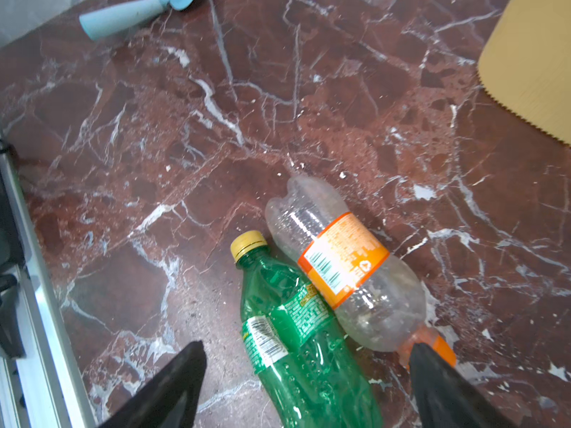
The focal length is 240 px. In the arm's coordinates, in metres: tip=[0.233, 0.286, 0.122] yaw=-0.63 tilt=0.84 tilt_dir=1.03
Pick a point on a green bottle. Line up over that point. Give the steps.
Green bottle: at (316, 385)
Going straight down, the gripper lands at: (313, 336)
Error right in the picture: about 0.001 m
Error up in the picture: about -0.027 m
Picture right, in the arm's axes = (cos(yaw), sin(yaw)) = (cos(-0.63), sin(-0.63)) = (0.808, -0.589)
Picture up, in the arm's axes = (-sin(yaw), cos(yaw)) = (0.589, 0.808)
Move = error right * picture right + error up * picture up = 0.001 * (0.808, -0.589) + (-0.027) * (0.589, 0.808) = (-0.015, -0.022) m
Goal = tip + move = (0.233, 0.286) + (-0.015, -0.022) = (0.218, 0.264) m
Length of the move = sqrt((-0.015)^2 + (-0.022)^2) = 0.027 m
Already lined up (within 0.02 m)? 0.027 >= 0.02, so no
